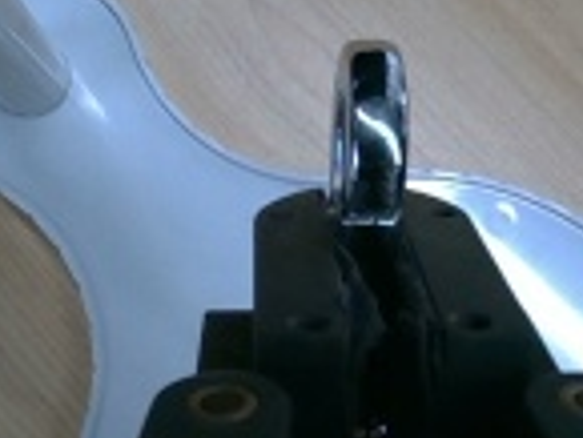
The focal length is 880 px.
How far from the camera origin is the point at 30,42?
7.09 inches

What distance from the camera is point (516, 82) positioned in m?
0.24

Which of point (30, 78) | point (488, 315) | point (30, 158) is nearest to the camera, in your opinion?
point (488, 315)

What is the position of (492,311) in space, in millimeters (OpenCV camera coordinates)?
(19, 9, 84)

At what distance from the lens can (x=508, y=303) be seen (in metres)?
0.09

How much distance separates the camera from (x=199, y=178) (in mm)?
224

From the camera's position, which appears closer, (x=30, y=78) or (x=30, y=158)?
(x=30, y=78)

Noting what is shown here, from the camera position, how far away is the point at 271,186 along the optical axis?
0.743 ft

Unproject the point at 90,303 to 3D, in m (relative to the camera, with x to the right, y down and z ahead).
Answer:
(-0.051, 0.021, 0.220)

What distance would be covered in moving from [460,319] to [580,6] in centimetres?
18.6

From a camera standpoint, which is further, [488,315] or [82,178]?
[82,178]

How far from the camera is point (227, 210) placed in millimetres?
224

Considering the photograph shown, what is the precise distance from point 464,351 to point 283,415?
18 mm

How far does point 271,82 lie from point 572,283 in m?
0.10

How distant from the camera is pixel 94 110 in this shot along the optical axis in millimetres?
222

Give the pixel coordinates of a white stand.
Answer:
[235, 231]

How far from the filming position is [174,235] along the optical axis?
222mm

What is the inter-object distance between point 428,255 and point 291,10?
15.6 cm

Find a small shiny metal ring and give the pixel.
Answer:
(363, 134)
